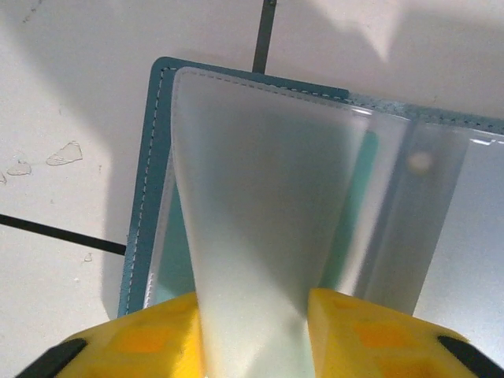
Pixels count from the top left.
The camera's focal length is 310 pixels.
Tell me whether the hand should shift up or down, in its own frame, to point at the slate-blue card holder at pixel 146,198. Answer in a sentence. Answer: In the tool frame, pointing straight at the slate-blue card holder at pixel 146,198 requires the gripper to move up.
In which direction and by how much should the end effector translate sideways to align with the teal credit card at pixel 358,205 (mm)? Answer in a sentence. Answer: I need to move sideways to line up with the teal credit card at pixel 358,205, and the move is 30 millimetres right.
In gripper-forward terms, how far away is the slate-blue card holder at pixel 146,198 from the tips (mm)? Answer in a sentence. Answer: Along the tool axis, the slate-blue card holder at pixel 146,198 sits beyond the tool tip by 26 millimetres.
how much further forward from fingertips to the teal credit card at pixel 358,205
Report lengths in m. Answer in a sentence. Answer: The approach depth from the fingertips to the teal credit card at pixel 358,205 is about 0.014 metres.
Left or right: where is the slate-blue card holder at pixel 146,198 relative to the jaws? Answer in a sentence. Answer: To bring the tool in line with the slate-blue card holder at pixel 146,198, nudge it left.
